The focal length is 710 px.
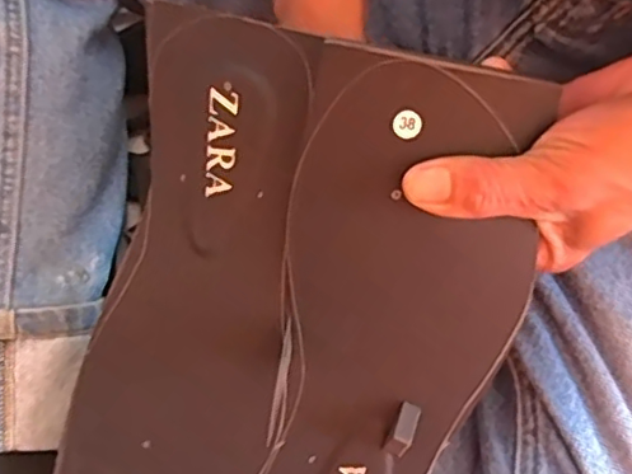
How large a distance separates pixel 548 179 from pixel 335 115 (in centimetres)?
8.3

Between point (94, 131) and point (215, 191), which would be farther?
point (94, 131)

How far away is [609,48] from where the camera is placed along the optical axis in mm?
353

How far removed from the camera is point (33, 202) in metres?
0.39

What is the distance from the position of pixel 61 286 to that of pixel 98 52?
0.13 meters

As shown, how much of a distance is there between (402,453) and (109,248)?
0.21m

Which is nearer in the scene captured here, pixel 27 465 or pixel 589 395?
pixel 589 395

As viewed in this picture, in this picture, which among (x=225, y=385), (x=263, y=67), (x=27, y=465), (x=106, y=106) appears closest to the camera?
(x=263, y=67)

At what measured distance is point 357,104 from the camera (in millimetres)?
274

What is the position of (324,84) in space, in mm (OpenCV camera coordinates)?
(3, -57, 275)

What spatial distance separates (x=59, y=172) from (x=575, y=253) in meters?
0.27

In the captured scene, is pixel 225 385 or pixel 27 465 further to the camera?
pixel 27 465

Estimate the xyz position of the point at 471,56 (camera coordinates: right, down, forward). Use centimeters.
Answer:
(8.3, -9.6, 39.0)

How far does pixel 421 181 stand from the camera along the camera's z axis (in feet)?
0.89

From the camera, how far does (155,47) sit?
30.9 centimetres

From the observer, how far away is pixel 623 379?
12.62 inches

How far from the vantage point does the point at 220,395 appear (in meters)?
0.33

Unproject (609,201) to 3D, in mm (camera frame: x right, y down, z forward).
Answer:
(107, -13, 261)

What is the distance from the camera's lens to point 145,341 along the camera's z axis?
0.33 m

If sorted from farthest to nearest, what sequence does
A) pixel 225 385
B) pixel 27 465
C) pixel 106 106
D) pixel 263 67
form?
pixel 106 106, pixel 27 465, pixel 225 385, pixel 263 67

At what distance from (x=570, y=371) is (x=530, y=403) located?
0.02 meters

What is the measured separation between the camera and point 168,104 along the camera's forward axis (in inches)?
12.30
